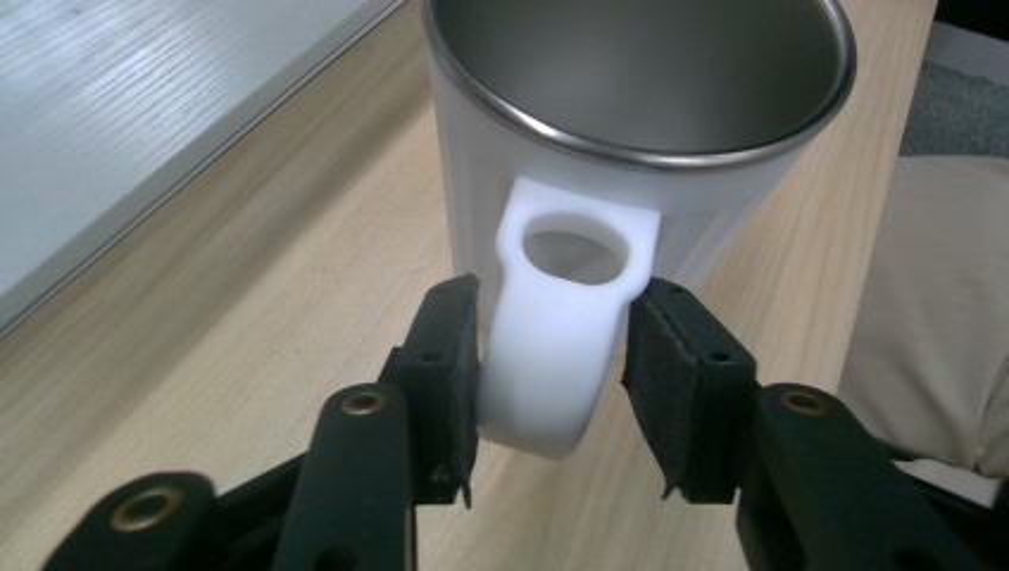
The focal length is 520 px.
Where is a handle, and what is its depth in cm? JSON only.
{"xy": [555, 327], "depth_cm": 8.5}
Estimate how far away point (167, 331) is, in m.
0.171
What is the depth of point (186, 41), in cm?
21.8
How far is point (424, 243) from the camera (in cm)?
19.4
